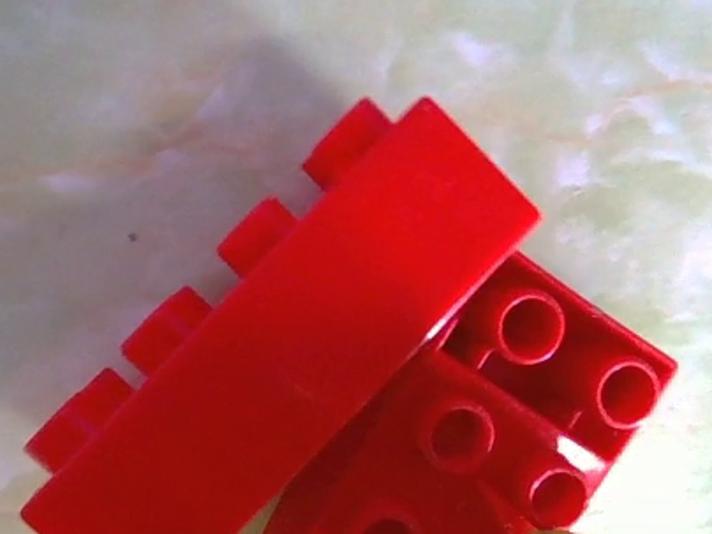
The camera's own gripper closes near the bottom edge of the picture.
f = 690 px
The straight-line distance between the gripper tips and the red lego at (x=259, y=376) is 3.0 cm.
